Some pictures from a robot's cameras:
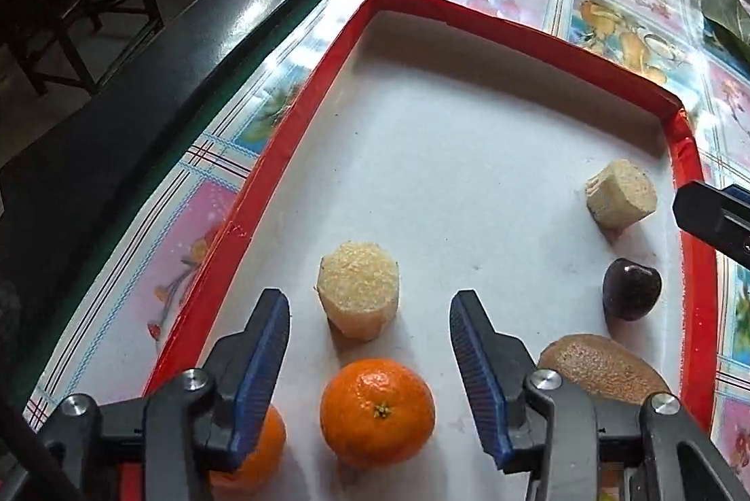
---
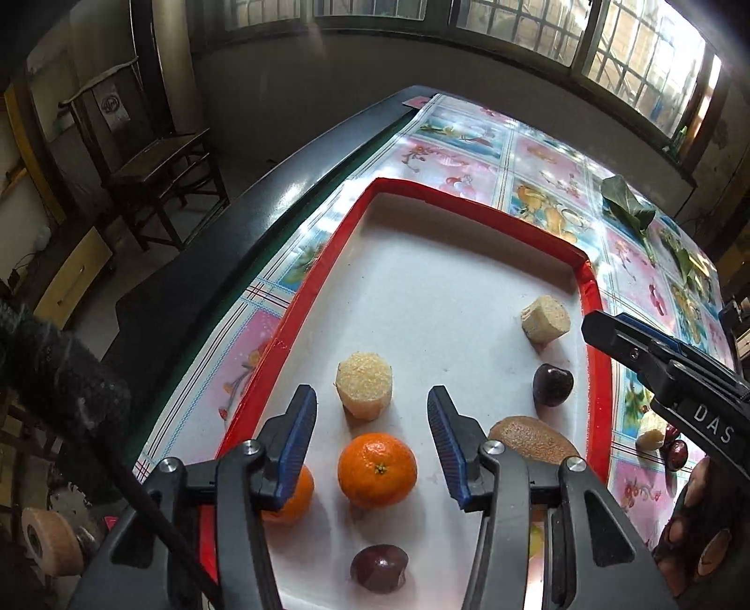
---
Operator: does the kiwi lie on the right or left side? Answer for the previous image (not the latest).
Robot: right
